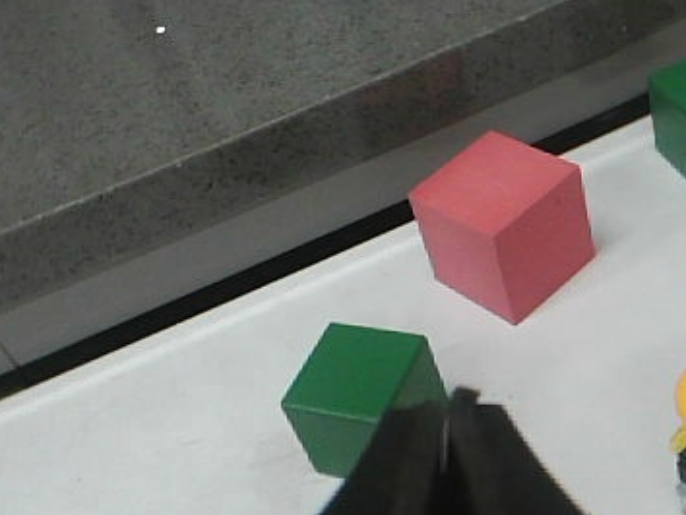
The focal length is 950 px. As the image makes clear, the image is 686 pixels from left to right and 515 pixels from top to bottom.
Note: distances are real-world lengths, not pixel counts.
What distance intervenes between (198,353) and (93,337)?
0.068 m

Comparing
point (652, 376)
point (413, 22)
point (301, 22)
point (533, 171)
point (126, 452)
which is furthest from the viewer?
point (301, 22)

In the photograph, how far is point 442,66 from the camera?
0.483 meters

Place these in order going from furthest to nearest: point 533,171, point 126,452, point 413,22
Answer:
point 413,22, point 126,452, point 533,171

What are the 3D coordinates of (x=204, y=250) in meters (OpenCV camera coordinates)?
(-0.073, -0.004, 0.518)

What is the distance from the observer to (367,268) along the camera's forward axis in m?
0.523

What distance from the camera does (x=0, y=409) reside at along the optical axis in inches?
20.98

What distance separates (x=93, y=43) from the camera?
623 mm

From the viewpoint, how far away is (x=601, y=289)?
0.456 metres

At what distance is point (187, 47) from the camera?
576mm

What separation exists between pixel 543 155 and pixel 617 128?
0.379ft

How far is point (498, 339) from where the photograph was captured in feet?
1.488

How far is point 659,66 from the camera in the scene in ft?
1.714

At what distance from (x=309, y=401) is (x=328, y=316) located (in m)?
0.111

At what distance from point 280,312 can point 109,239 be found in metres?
0.095

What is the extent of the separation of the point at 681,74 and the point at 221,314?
0.278m

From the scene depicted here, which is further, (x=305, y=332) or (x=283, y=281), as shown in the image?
(x=283, y=281)

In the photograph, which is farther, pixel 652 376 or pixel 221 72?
pixel 221 72

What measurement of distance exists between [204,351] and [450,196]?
16.0cm

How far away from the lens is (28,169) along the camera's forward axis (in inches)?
20.43

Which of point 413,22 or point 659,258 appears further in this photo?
point 413,22

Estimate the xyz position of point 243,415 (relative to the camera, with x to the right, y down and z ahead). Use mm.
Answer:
(-48, 77, 472)

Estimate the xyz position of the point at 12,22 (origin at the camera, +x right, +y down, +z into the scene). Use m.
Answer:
(-0.228, -0.164, 0.692)
